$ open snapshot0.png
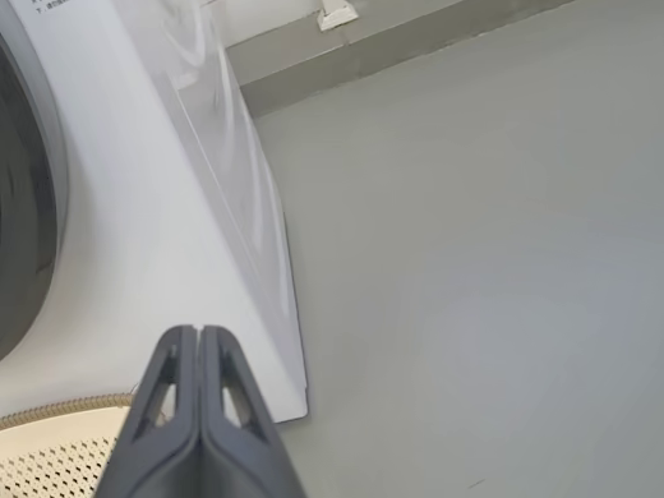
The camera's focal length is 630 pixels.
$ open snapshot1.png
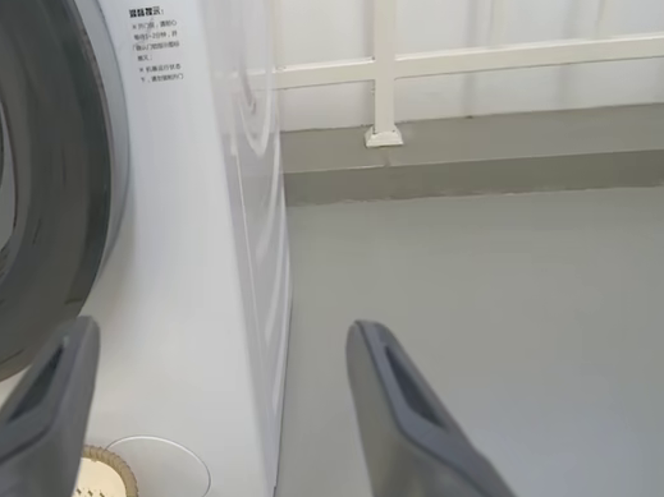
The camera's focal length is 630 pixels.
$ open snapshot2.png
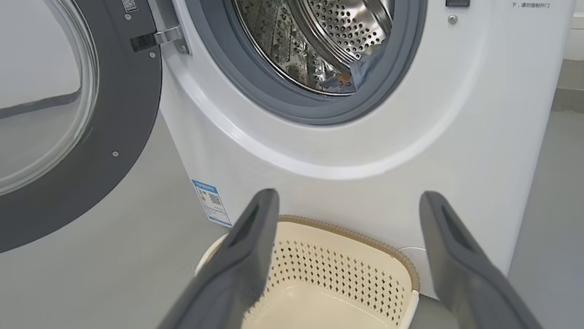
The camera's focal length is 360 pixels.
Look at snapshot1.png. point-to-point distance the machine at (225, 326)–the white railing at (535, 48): 94.9 cm
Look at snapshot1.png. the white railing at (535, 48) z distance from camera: 120.4 cm
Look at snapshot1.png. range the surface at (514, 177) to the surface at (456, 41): 27.9 cm
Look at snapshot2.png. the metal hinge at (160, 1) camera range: 48.4 cm
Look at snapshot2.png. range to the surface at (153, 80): 51.6 cm
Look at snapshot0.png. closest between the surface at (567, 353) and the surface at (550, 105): The surface at (567, 353)
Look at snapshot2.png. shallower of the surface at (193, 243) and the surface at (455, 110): The surface at (455, 110)
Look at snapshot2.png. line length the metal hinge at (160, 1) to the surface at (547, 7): 45.8 cm
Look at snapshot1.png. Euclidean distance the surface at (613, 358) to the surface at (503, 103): 66.7 cm
